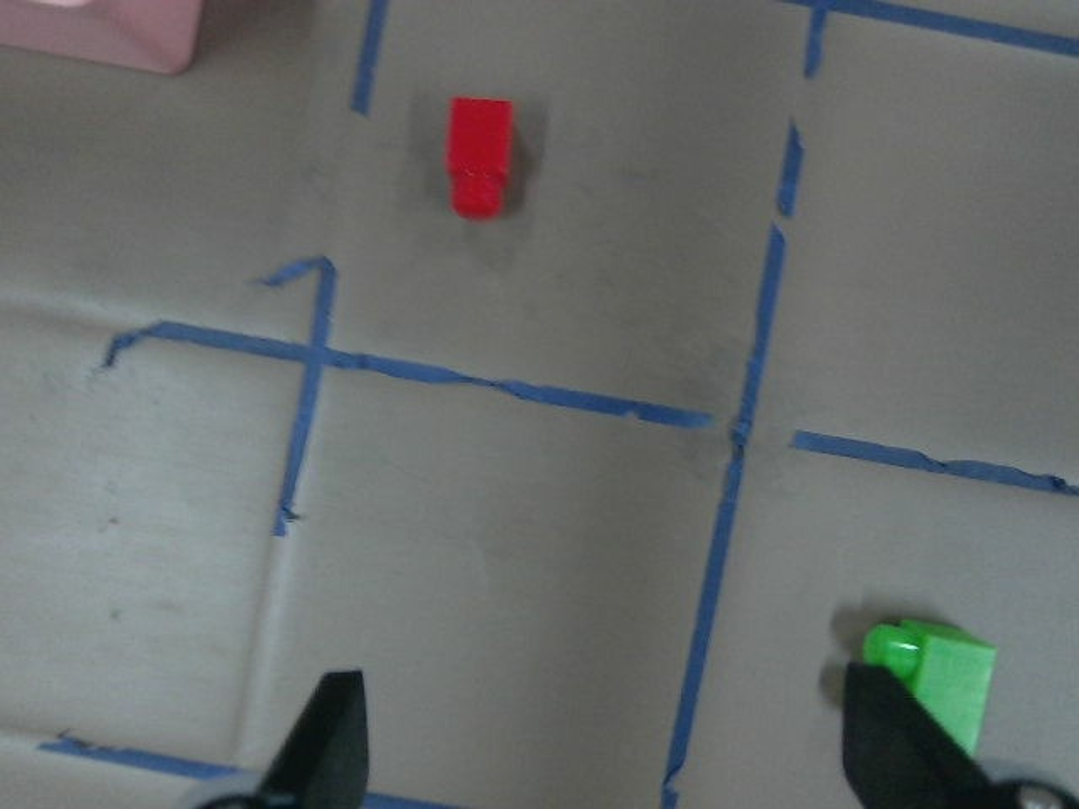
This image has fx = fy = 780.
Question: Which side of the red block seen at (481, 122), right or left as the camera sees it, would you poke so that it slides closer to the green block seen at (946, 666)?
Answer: left

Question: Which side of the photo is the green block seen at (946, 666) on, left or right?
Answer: right

